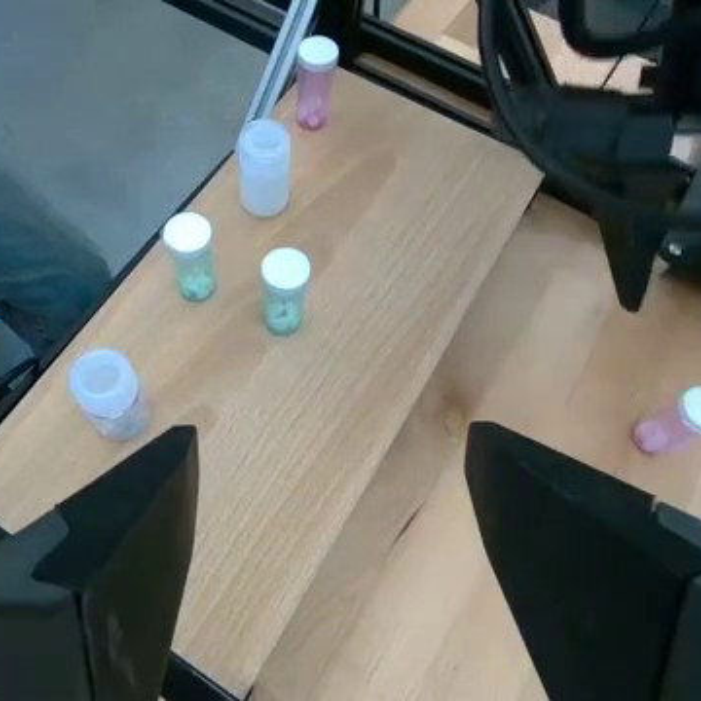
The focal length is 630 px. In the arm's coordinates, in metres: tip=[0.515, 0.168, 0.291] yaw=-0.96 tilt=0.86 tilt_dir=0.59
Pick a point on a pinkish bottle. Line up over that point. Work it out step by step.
Pinkish bottle: at (698, 417)
Going straight down, the gripper lands at: (299, 616)
Error right in the image ≈ 0.230 m
Error up in the image ≈ 0.100 m
Image right, in the arm's axes = (cos(yaw), sin(yaw)) = (cos(-0.96), sin(-0.96)) = (0.574, -0.819)
Image up, in the arm's axes = (-sin(yaw), cos(yaw)) = (0.819, 0.574)
Move = error right × image right + error up × image up = 0.230 × (0.574, -0.819) + 0.100 × (0.819, 0.574) = (0.214, -0.131) m
Goal = tip + move = (0.515, 0.168) + (0.214, -0.131) = (0.729, 0.037) m
Distance to move = √(0.214² + (-0.131)²) = 0.251 m
Already lined up (within 0.02 m)? 0.251 ≥ 0.02, so no
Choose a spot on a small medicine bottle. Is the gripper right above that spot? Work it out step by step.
Small medicine bottle: at (187, 230)
Going straight down, the gripper lands at: (299, 616)
Error right in the image ≈ -0.065 m
Error up in the image ≈ 0.187 m
Image right, in the arm's axes = (cos(yaw), sin(yaw)) = (cos(-0.96), sin(-0.96)) = (0.574, -0.819)
Image up, in the arm's axes = (-sin(yaw), cos(yaw)) = (0.819, 0.574)
Move = error right × image right + error up × image up = -0.065 × (0.574, -0.819) + 0.187 × (0.819, 0.574) = (0.116, 0.161) m
Goal = tip + move = (0.515, 0.168) + (0.116, 0.161) = (0.631, 0.329) m
Distance to move = √(0.116² + 0.161²) = 0.198 m
Lined up (within 0.02 m)? 0.198 ≥ 0.02, so no
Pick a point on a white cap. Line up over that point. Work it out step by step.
White cap: at (104, 382)
Going straight down, the gripper lands at: (299, 616)
Error right in the image ≈ -0.100 m
Error up in the image ≈ 0.097 m
Image right, in the arm's axes = (cos(yaw), sin(yaw)) = (cos(-0.96), sin(-0.96)) = (0.574, -0.819)
Image up, in the arm's axes = (-sin(yaw), cos(yaw)) = (0.819, 0.574)
Move = error right × image right + error up × image up = -0.100 × (0.574, -0.819) + 0.097 × (0.819, 0.574) = (0.022, 0.138) m
Goal = tip + move = (0.515, 0.168) + (0.022, 0.138) = (0.537, 0.306) m
Distance to move = √(0.022² + 0.138²) = 0.140 m
Already lined up (within 0.02 m)? 0.140 ≥ 0.02, so no
